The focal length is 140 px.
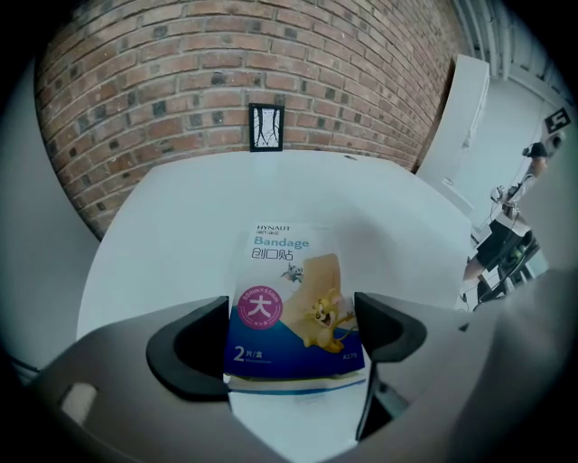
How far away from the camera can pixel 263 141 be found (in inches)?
15.61

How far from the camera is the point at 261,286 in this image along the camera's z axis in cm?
9.1

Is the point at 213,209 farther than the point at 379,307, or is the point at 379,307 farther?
the point at 213,209

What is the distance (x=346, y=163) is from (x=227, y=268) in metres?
0.510

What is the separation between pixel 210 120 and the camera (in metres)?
0.304

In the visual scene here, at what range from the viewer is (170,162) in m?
0.322

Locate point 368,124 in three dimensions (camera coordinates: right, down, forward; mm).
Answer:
(379, -518, 516)

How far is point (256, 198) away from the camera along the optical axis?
0.227 metres

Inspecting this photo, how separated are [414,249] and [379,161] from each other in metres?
0.656

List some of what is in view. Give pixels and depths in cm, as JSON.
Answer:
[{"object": "bandage box", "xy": [289, 290], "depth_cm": 9.1}]

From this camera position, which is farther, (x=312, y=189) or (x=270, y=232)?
(x=312, y=189)

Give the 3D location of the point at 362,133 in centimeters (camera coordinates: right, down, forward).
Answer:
(35.0, -47.5, 54.4)

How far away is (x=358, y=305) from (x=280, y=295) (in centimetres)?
5.4

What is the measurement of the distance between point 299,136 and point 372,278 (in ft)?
1.712

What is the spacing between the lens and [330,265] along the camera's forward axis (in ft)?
0.336

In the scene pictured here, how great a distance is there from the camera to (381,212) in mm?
251

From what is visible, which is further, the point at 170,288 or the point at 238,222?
the point at 238,222

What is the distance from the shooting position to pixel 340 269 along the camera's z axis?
10.2cm
